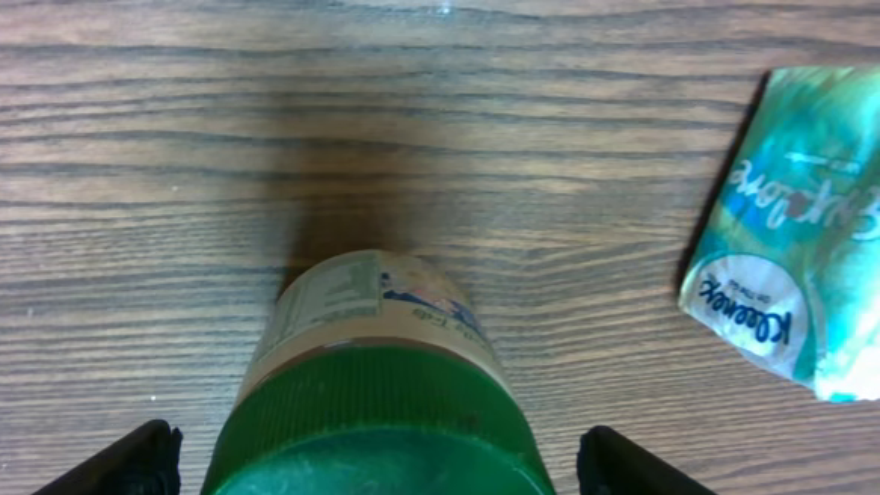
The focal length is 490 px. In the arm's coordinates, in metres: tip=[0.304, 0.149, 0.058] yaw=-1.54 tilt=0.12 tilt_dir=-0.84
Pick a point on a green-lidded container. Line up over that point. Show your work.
Green-lidded container: at (378, 451)
Going straight down, the gripper lands at: (391, 449)
Offset right in the picture ~ -0.004 m
Offset up in the picture ~ 0.016 m
Picture right, in the arm's axes = (cos(yaw), sin(yaw)) = (cos(-1.54), sin(-1.54)) = (0.031, -1.000)
Picture up, in the arm's axes = (-sin(yaw), cos(yaw)) = (1.000, 0.031)
Move = offset right * picture right + offset up * picture up = -0.004 * (0.031, -1.000) + 0.016 * (1.000, 0.031) = (0.016, 0.004) m
New position = tip + move = (0.304, 0.149) + (0.016, 0.004) = (0.320, 0.153) m
Length of the move = sqrt(0.016**2 + 0.004**2) = 0.016 m
Already lined up (within 0.02 m)? 0.016 < 0.02, so yes
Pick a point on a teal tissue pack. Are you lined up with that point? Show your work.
Teal tissue pack: at (781, 284)
Going straight down, the gripper lands at: (391, 449)
Offset right in the picture ~ 0.101 m
Offset up in the picture ~ 0.020 m
Picture right, in the arm's axes = (cos(yaw), sin(yaw)) = (cos(-1.54), sin(-1.54)) = (0.031, -1.000)
Picture up, in the arm's axes = (-sin(yaw), cos(yaw)) = (1.000, 0.031)
Move = offset right * picture right + offset up * picture up = 0.101 * (0.031, -1.000) + 0.020 * (1.000, 0.031) = (0.023, -0.100) m
New position = tip + move = (0.304, 0.149) + (0.023, -0.100) = (0.327, 0.049) m
Length of the move = sqrt(0.023**2 + (-0.100)**2) = 0.103 m
Lined up (within 0.02 m)? 0.103 >= 0.02, so no
